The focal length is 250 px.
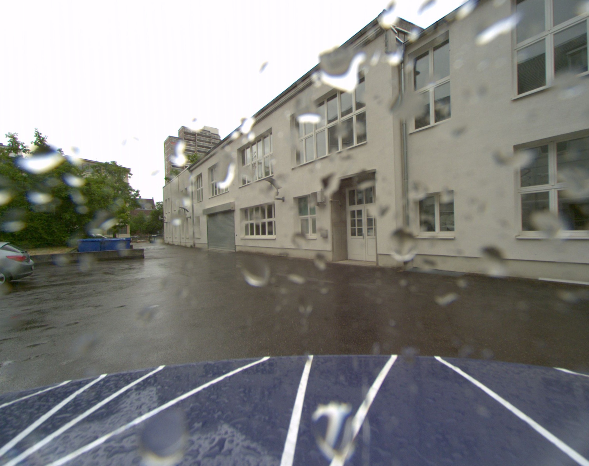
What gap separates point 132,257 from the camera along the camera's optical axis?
48.5 feet

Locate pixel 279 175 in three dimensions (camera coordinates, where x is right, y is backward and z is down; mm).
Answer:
(-750, -13697, -3169)

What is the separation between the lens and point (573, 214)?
7.72 metres

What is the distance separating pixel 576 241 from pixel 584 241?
0.37 ft

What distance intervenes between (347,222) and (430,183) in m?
3.97

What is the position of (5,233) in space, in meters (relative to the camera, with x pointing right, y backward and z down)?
(-19.63, -18.44, 0.06)

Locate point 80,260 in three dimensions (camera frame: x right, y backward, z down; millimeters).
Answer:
(-10853, -13489, 1367)

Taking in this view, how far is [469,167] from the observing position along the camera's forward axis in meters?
6.77

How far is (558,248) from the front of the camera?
536cm

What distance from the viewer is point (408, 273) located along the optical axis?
320 inches

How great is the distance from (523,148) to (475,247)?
2750 mm

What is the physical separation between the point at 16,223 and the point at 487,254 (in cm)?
2679

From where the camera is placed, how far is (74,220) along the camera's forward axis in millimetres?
19889

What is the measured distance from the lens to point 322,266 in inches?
406

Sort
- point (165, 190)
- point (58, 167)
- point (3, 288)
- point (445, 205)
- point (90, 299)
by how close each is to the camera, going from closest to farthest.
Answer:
point (90, 299) < point (3, 288) < point (445, 205) < point (58, 167) < point (165, 190)

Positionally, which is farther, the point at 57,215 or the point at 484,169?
the point at 57,215

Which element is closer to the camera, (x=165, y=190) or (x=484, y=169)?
(x=484, y=169)

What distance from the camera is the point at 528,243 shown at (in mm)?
5776

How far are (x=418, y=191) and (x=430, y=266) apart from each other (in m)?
2.51

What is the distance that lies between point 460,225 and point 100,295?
10.6 meters

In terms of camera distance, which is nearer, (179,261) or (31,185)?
(179,261)

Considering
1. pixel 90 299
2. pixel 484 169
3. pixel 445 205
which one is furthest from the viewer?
pixel 445 205

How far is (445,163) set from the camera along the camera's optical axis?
7.28m
